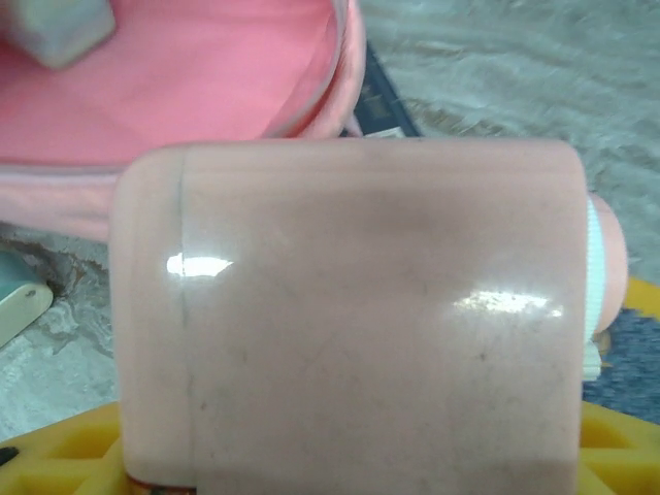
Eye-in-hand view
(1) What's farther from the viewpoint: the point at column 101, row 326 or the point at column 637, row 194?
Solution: point at column 637, row 194
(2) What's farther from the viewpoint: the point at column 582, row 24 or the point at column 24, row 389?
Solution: point at column 582, row 24
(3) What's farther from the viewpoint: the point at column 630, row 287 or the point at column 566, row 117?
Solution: point at column 566, row 117
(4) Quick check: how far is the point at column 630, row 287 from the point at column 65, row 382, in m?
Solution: 0.404
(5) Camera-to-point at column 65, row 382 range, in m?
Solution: 0.264
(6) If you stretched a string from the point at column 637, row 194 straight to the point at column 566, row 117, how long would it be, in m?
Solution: 0.094
